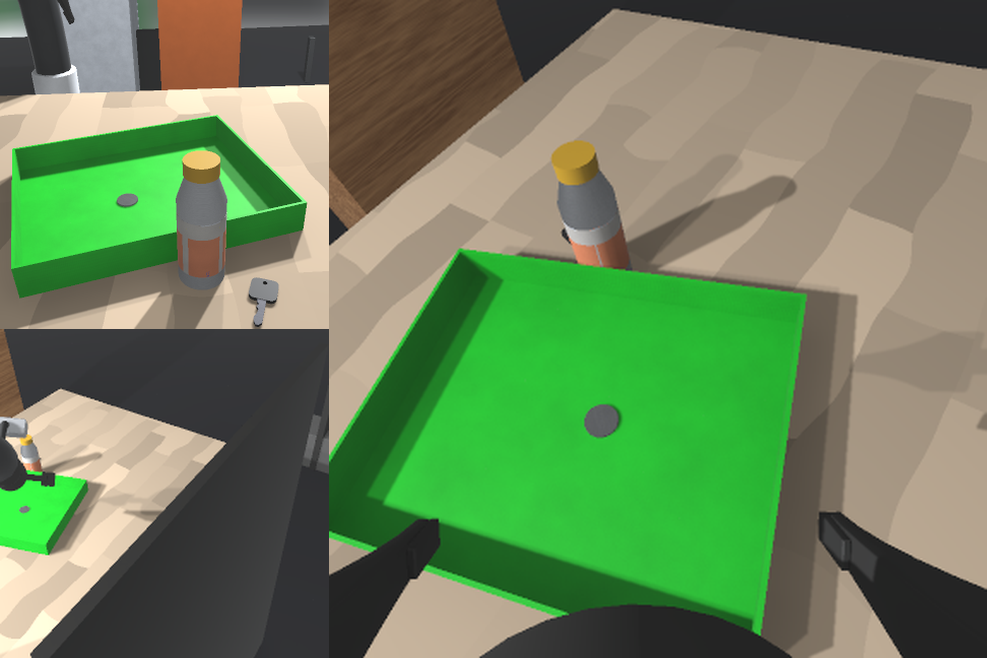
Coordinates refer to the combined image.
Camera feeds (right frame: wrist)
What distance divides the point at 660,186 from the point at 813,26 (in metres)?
2.289

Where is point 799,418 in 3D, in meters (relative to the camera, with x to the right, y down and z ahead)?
(0.094, 0.060, 0.336)

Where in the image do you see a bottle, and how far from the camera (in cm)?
(590,208), 34.3 cm

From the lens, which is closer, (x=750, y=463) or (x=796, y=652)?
(x=796, y=652)

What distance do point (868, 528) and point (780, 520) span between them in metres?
0.049

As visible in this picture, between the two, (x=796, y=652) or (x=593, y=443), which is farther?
(x=593, y=443)

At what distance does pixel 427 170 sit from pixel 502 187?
0.104 meters

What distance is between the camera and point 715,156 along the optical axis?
49.7cm

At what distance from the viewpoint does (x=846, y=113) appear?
51.1 centimetres

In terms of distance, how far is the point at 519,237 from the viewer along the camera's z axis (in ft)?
1.524

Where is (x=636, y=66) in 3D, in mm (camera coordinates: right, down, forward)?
(-27, -324, 610)

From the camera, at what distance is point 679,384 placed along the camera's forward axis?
357mm

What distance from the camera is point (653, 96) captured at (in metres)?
0.568

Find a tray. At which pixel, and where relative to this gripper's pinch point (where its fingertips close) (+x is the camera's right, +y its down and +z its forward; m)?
(530, 453), offset (-0.081, 0.030, 0.201)

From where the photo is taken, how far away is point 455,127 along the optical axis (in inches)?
53.72

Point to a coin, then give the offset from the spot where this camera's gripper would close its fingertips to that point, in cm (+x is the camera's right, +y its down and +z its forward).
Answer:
(600,420), offset (-3.3, 0.8, 20.7)

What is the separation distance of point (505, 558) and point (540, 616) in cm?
4.0

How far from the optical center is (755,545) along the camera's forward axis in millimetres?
293

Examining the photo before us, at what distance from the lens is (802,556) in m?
0.290
